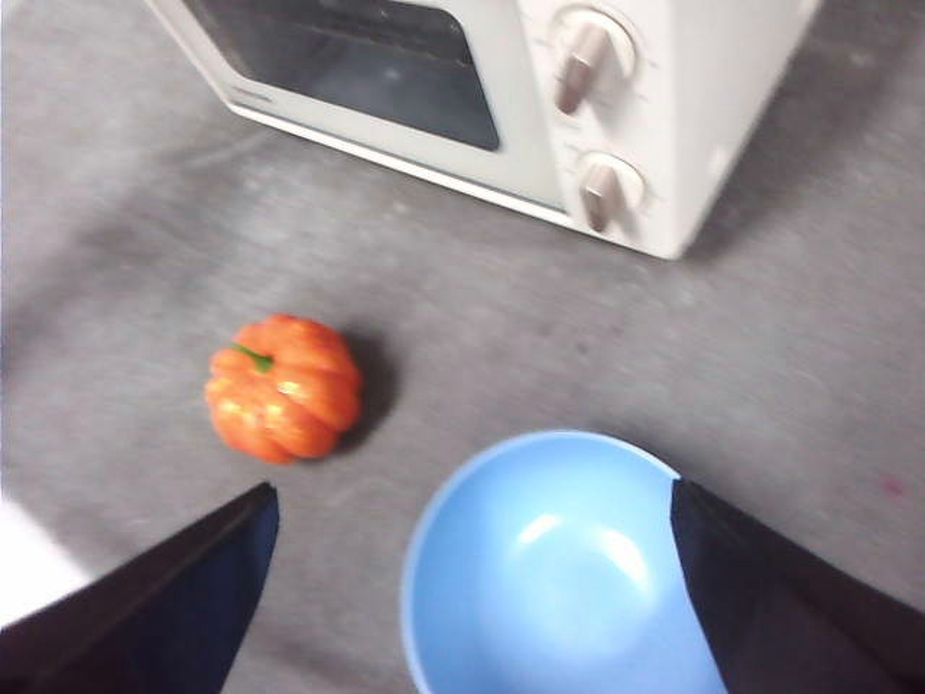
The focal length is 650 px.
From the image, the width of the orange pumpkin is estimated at 8 cm.
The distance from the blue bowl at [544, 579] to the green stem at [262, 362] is 18 cm.
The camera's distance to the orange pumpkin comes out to 34 cm.
